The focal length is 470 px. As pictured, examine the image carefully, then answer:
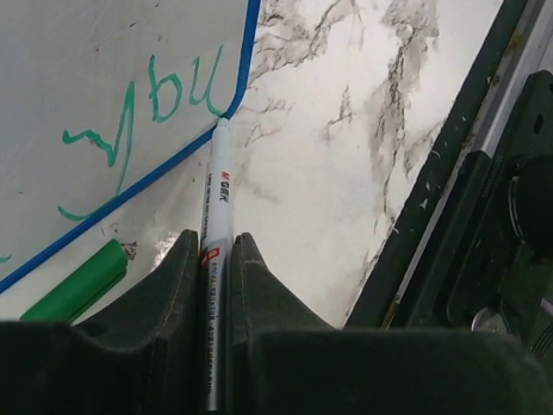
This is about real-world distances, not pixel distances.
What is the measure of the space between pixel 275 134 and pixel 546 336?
0.201 metres

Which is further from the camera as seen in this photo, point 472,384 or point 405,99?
point 405,99

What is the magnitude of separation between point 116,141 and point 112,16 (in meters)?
0.047

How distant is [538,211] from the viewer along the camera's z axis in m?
0.279

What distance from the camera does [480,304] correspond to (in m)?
0.277

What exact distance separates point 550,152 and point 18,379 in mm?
363

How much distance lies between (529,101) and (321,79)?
16.7cm

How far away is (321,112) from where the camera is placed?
239 millimetres

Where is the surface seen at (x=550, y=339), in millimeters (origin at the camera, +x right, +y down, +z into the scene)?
(158, 76, 285)

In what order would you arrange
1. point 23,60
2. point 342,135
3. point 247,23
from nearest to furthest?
point 23,60, point 247,23, point 342,135

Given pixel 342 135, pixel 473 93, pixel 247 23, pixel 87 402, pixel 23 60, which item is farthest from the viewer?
pixel 473 93

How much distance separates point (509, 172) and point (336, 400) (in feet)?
0.998

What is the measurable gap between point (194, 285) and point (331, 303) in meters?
0.144

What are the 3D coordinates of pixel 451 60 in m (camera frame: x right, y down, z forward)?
(0.109, -0.092, 0.296)

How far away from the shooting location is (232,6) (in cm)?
14.9

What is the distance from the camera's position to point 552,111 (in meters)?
0.334

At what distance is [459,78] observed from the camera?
29.9 cm

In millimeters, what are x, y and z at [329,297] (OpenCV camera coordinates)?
(25, 44, 232)

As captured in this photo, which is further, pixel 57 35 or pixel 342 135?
pixel 342 135

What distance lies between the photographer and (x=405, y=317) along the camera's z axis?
0.854 feet

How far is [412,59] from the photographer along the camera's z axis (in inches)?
10.95

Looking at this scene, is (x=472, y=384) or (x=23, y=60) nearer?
(x=472, y=384)

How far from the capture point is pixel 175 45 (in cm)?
13.9
